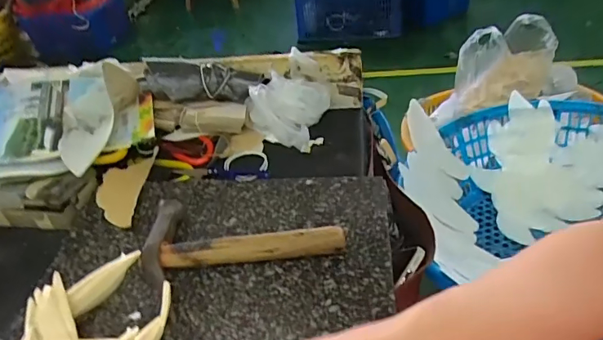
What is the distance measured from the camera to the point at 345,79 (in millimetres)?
650

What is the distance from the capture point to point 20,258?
20.15 inches

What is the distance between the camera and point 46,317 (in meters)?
0.39

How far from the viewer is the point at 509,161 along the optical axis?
33.64 inches

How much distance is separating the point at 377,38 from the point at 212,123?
1575 mm

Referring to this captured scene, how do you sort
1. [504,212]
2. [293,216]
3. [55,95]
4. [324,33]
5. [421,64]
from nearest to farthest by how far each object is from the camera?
[293,216], [55,95], [504,212], [421,64], [324,33]

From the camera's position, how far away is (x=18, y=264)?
1.656ft

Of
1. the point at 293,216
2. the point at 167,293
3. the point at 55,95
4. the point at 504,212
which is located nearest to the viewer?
the point at 167,293

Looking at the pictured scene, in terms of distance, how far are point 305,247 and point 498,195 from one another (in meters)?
0.54

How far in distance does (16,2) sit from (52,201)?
2.32 meters

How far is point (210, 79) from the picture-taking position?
0.64 metres

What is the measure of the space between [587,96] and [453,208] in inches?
27.02

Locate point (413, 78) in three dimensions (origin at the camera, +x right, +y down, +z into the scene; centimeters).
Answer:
(47.5, -38.5, 199.2)

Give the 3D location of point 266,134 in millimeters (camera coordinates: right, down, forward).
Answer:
(-46, -47, 627)

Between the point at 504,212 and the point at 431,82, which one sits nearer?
the point at 504,212

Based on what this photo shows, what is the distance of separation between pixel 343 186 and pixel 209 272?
17.3 cm

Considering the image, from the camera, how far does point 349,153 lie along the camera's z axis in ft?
1.96

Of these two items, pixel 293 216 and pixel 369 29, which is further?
pixel 369 29

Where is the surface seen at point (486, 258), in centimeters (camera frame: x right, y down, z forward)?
(29.9, 14.3, 76.2)

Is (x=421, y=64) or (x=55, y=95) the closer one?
(x=55, y=95)

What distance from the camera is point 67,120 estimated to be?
574mm

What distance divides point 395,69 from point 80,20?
1575 mm

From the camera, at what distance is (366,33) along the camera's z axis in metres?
2.15
